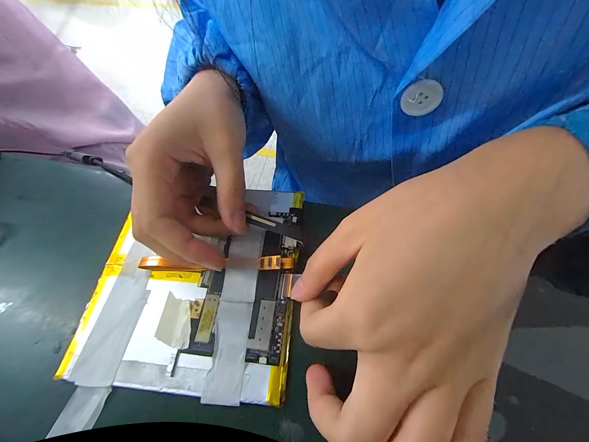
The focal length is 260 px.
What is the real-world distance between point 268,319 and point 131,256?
3.99 inches

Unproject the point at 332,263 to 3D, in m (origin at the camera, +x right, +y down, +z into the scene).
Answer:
(0.018, 0.020, 0.123)

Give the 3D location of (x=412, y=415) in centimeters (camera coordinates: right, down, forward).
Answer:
(4.1, 6.7, 9.0)

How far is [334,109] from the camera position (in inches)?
6.74

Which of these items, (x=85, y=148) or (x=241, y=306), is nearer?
(x=241, y=306)

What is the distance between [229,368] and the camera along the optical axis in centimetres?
13.7

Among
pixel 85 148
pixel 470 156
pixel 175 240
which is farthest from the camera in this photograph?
pixel 85 148

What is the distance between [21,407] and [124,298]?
153mm

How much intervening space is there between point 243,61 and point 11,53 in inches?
21.38

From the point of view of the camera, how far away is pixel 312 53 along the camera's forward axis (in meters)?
0.152

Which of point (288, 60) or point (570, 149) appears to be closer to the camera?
point (570, 149)

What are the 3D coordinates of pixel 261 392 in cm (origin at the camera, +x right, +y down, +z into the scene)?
(-1.7, 8.7, 13.2)

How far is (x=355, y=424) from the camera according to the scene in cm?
9.2

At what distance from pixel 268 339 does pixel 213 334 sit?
3.1 centimetres

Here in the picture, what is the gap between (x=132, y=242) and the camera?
17.4cm

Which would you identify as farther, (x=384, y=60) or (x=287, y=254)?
(x=287, y=254)

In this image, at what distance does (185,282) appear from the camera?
161 millimetres

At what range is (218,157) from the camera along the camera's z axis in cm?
14.7

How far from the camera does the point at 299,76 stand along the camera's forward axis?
0.163m

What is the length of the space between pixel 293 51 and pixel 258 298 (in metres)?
0.148

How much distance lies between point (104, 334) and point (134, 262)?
44 mm

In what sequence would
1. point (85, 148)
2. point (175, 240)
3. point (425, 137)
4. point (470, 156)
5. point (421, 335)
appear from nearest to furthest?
point (421, 335) → point (470, 156) → point (175, 240) → point (425, 137) → point (85, 148)

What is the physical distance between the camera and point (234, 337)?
14.2 centimetres
